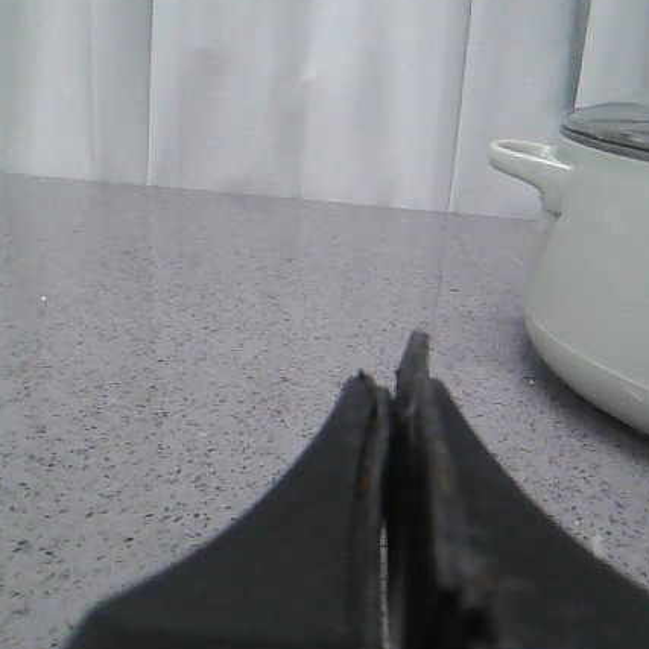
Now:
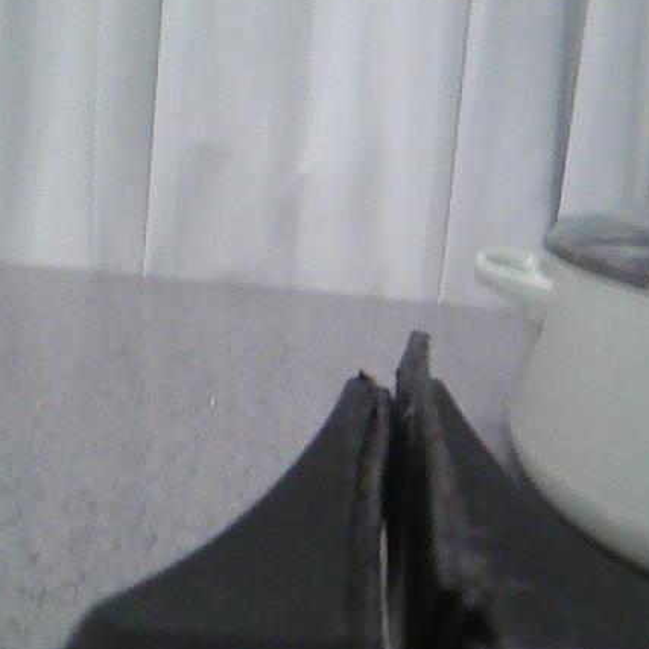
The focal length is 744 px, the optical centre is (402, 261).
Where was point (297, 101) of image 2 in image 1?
[300, 1]
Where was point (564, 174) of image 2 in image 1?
[578, 78]
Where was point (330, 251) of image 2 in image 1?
[336, 161]
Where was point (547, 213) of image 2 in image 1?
[559, 120]
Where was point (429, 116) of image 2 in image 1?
[438, 17]
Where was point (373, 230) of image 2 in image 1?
[380, 139]
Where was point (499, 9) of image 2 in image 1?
out of view
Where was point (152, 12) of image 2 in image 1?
out of view
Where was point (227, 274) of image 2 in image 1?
[231, 185]
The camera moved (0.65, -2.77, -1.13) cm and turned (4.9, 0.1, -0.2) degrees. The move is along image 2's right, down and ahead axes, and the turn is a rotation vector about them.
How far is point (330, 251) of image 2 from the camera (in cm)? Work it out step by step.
Match in image 1: (336, 161)
Lens distortion: small
With the camera's turn undone = (336, 161) rotated by (-4.9, -0.1, 0.2) degrees = (335, 225)
Disparity in y = 225 − 251 = -26 px
Pixels from centre = 225 − 261 = -36 px
Depth = (focal length × move down − pixels from centre × move ahead) / disparity = (744 × (-2.77) − (-36) × (-1.13)) / (-26) = (-2060.88 − 40.68) / (-26) = -2101.56 / (-26) = 80.8 cm
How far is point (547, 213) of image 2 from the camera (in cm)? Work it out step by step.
Match in image 1: (559, 120)
Lens distortion: small
With the camera's turn undone = (559, 120) rotated by (-4.9, -0.1, 0.2) degrees = (556, 186)
Disparity in y = 186 − 213 = -27 px
Pixels from centre = 186 − 261 = -75 px
Depth = (focal length × move down − pixels from centre × move ahead) / disparity = (744 × (-2.77) − (-75) × (-1.13)) / (-27) = (-2060.88 − 84.75) / (-27) = -2145.63 / (-27) = 79.5 cm
